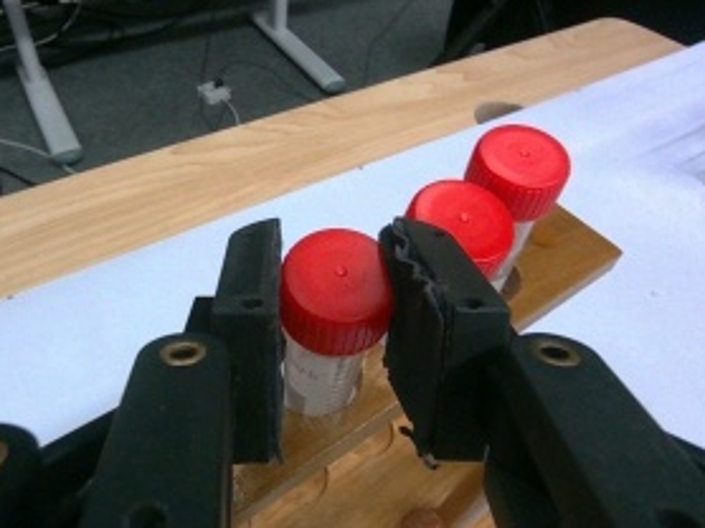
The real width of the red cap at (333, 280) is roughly 0.6 inches.
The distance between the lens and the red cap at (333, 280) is 3.3 inches.
